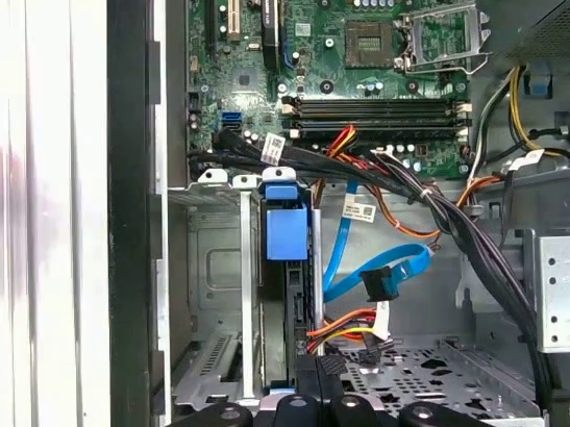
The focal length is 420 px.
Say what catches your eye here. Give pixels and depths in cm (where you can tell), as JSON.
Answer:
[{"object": "blue cable", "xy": [416, 260]}, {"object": "motherboard", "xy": [356, 56], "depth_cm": 35.8}, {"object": "black harness", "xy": [459, 232], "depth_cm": 28.1}]

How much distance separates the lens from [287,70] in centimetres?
35.8

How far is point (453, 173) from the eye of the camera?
0.358 metres

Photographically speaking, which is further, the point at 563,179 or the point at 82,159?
the point at 82,159

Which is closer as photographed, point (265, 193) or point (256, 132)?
point (265, 193)

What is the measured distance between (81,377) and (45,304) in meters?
0.073

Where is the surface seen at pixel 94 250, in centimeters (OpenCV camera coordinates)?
(-17.0, 3.3, 36.9)

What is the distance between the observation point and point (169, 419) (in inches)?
7.82

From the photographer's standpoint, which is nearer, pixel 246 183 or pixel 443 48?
pixel 246 183

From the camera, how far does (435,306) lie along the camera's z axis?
0.369 metres

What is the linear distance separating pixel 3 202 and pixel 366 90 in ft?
1.102

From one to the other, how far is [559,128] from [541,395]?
246mm

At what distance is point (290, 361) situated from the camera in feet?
0.702

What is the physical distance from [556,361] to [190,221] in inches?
11.25

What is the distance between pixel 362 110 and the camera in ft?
1.146

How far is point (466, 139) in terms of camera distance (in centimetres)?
35.7

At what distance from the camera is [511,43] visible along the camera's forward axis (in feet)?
1.005

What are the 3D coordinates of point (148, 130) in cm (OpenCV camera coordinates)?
(-6.6, -4.0, 20.0)
